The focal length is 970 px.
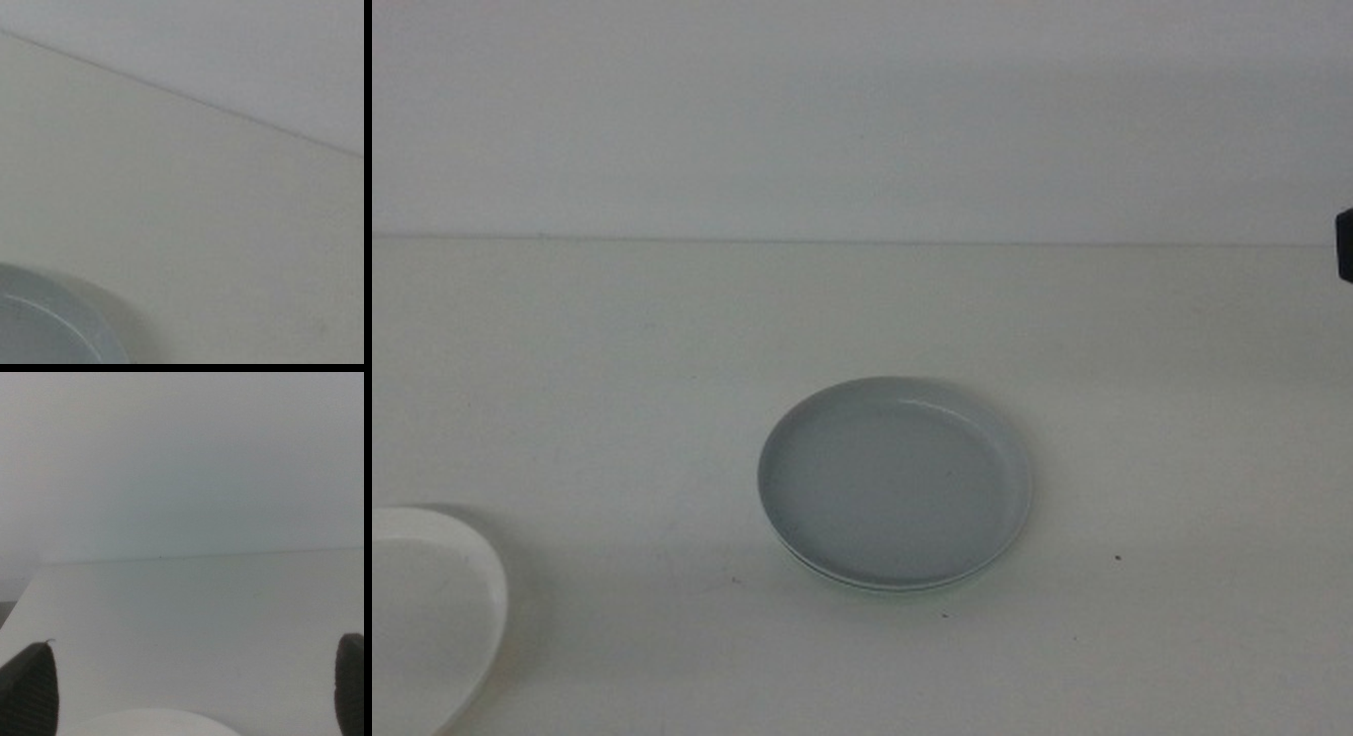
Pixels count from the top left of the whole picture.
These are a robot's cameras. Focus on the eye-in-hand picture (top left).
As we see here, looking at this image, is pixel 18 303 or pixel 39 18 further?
pixel 39 18

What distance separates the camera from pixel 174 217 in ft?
1.974

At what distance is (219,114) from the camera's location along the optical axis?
2.173ft

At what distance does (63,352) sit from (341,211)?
19.5cm

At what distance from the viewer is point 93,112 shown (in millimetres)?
658

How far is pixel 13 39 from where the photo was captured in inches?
27.86

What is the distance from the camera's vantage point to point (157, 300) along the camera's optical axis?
1.836 feet

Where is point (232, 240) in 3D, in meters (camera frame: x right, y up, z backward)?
(0.030, -0.035, -0.594)

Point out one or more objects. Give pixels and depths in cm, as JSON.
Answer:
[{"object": "tabletop", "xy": [343, 360], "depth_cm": 55.0}]

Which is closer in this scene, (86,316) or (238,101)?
(86,316)

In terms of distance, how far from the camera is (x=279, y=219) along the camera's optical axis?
60.6cm

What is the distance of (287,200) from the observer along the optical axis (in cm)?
61.6

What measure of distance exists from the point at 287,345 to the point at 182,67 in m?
0.220

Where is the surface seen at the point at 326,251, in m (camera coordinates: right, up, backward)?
(0.083, -0.041, -0.593)

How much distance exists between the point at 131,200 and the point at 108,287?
0.228ft

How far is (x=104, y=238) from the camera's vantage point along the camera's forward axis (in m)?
0.586

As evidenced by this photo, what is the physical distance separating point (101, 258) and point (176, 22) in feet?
0.571
